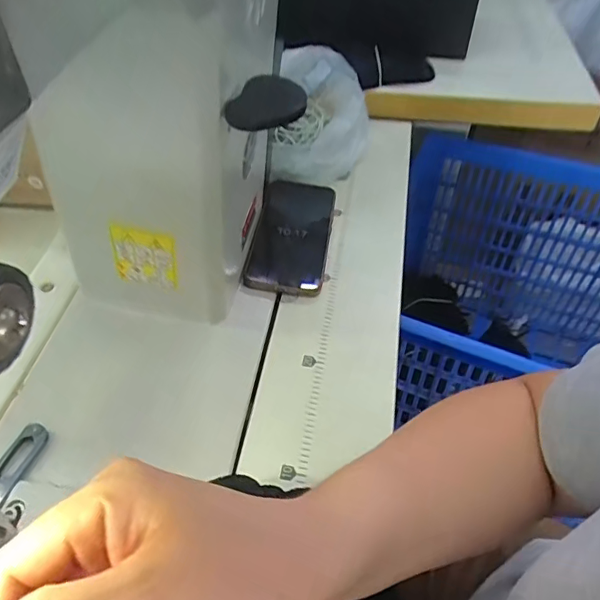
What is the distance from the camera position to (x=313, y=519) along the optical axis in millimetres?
201

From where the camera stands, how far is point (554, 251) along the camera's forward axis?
3.333 feet

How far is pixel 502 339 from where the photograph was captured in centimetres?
105.9

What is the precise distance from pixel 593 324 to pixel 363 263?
0.728 m

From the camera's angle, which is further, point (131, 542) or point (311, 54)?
point (311, 54)

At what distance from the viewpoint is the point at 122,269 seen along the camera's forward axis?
1.350 feet

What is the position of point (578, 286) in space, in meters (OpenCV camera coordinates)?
(0.562, -0.027, 1.034)

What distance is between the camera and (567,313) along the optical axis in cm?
108.1

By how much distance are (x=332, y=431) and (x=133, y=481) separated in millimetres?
244

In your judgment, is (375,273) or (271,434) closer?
(271,434)

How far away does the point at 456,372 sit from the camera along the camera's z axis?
707 mm

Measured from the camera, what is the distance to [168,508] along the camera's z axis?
174mm

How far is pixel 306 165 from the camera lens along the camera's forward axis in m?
0.558

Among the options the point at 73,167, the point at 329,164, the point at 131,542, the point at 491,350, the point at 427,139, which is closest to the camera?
the point at 131,542

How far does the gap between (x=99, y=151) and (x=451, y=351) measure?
1.571 ft

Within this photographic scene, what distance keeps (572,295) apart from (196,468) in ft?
3.052

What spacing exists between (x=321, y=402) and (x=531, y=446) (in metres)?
0.169

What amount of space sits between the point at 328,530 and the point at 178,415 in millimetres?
232

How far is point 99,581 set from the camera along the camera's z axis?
15.6cm

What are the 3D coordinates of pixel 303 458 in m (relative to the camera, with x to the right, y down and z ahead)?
(0.003, 0.120, 0.389)

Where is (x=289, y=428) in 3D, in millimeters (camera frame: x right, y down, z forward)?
(-8, 102, 405)

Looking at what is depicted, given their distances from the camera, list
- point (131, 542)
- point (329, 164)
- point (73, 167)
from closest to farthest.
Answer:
point (131, 542)
point (73, 167)
point (329, 164)

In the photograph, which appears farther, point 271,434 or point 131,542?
point 271,434
